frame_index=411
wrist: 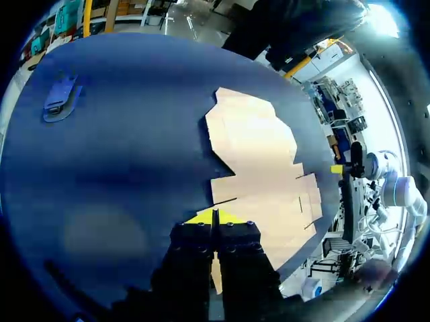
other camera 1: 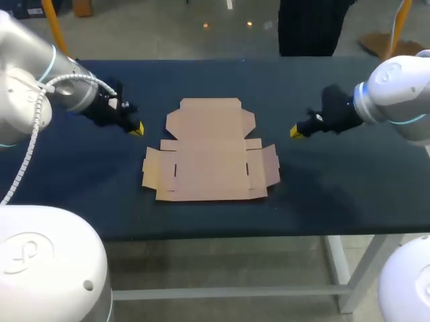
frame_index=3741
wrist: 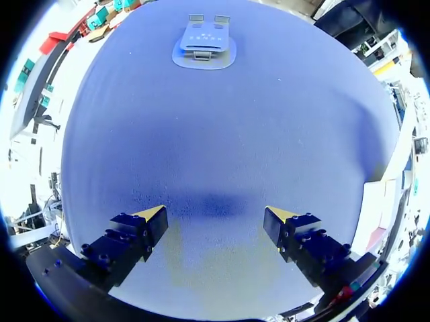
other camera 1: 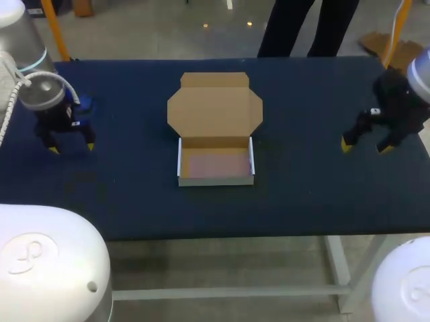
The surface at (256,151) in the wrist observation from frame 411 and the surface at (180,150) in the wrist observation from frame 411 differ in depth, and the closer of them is the surface at (180,150) in the wrist observation from frame 411.
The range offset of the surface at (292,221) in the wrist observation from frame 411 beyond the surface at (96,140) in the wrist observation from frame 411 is 4.9 inches.
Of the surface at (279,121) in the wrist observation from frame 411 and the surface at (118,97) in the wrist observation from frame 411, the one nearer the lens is the surface at (118,97) in the wrist observation from frame 411.
